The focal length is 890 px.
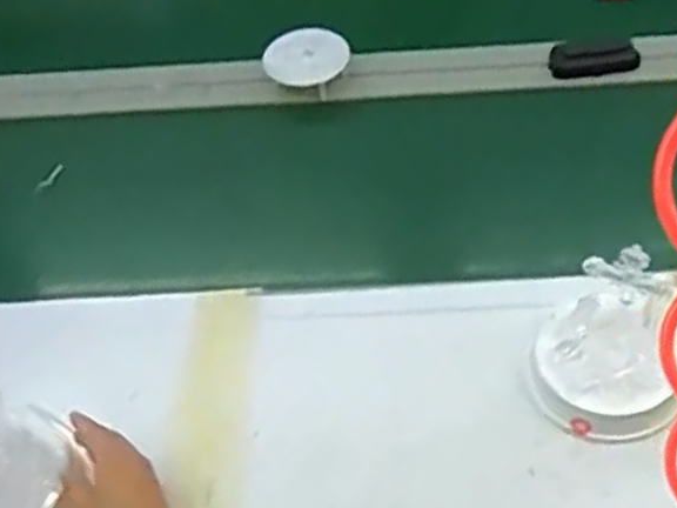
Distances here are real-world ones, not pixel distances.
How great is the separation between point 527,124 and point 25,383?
0.624 meters

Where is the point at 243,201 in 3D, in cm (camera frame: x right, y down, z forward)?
(-11.6, -6.2, 115.0)

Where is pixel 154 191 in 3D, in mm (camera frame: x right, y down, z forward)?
(-225, -74, 1142)

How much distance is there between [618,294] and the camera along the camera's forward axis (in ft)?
2.554

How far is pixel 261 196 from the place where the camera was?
45.21 inches

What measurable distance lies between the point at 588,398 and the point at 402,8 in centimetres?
96.5

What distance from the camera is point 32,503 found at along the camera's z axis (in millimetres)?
774

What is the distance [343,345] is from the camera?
872mm

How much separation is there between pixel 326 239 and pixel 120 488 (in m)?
0.477

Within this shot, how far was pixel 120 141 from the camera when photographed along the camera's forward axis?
1.123m

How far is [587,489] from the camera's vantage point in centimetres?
75.0

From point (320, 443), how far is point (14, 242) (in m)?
0.491

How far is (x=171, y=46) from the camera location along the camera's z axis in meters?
1.513

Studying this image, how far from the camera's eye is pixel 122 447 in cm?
77.4

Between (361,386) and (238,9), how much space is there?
85.2cm

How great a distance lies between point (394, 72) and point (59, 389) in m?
0.538

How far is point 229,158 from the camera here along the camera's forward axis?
1139 mm

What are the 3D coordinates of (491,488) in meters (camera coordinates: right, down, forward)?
(0.140, 0.214, 0.779)
